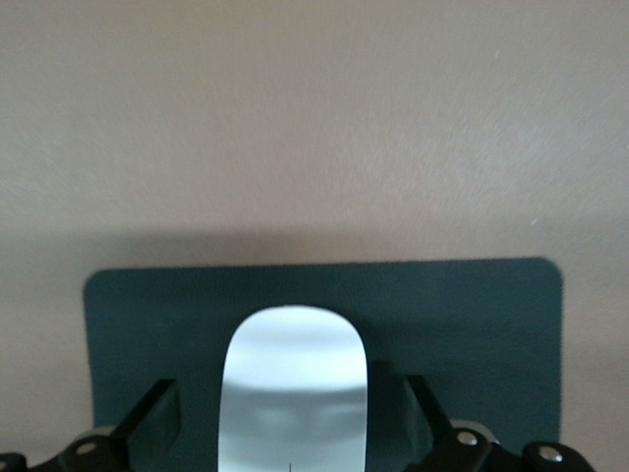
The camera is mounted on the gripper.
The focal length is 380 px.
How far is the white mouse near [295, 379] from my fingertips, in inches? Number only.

0.5

